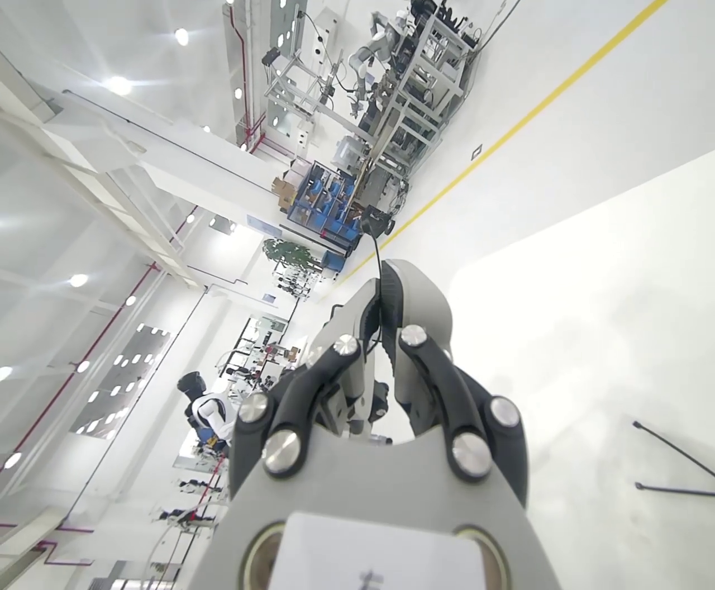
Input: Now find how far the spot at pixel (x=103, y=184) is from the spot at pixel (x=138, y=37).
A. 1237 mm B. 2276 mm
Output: B.
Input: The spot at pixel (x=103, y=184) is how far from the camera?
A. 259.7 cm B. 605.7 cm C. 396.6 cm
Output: C.
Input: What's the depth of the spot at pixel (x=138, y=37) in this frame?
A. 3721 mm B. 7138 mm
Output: A.
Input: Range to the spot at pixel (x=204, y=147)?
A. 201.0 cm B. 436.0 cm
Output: B.
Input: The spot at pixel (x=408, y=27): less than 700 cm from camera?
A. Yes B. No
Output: A.
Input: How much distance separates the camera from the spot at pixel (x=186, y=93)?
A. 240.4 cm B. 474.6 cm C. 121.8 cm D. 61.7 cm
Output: B.
